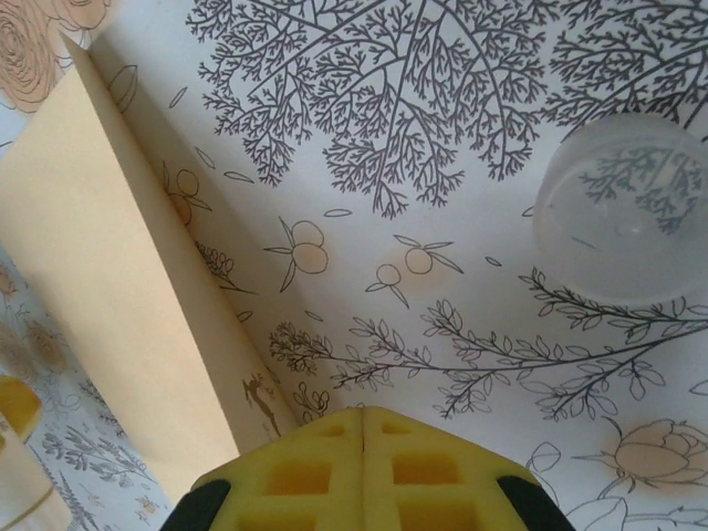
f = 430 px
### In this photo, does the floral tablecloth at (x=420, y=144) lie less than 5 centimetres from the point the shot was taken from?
No

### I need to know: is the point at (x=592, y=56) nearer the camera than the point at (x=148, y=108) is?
Yes

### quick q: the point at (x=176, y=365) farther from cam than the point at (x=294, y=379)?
Yes

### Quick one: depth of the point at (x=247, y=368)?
13 centimetres

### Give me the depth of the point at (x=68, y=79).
13 centimetres

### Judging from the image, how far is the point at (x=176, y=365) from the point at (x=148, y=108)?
9 centimetres

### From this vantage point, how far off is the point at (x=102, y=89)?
12 centimetres

